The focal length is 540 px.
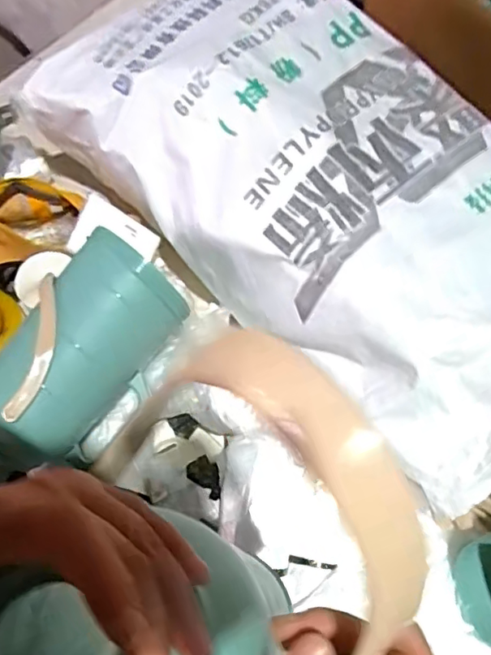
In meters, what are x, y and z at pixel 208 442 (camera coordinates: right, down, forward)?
(-0.061, 0.198, 0.872)

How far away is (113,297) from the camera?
2.417ft

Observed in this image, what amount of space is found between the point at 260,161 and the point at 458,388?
1.212 ft

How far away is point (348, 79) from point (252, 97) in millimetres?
128

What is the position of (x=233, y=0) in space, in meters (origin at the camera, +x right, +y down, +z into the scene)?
(-0.021, -0.399, 0.895)

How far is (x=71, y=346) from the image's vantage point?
0.719 m

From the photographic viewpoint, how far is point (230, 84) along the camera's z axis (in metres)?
0.808

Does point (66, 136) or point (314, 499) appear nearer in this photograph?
point (314, 499)

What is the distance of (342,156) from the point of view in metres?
0.760

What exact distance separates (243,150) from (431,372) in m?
0.367

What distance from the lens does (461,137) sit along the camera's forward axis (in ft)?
2.621

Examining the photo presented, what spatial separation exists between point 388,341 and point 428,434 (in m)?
0.122

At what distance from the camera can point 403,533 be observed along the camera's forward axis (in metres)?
0.195

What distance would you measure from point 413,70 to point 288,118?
0.646ft

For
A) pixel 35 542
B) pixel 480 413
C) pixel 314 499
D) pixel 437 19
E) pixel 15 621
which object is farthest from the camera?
pixel 437 19

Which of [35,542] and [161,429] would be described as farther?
[161,429]

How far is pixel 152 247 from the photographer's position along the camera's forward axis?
930 millimetres

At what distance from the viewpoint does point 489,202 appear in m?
0.749

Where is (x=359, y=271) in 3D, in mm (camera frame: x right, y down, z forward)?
(131, -48, 696)

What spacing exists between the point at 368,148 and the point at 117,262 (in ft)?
1.114

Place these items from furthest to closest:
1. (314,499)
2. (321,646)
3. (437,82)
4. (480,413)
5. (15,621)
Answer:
(437,82) → (314,499) → (480,413) → (15,621) → (321,646)

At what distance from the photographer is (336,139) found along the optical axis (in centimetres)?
77.8

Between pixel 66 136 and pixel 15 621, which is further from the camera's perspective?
pixel 66 136
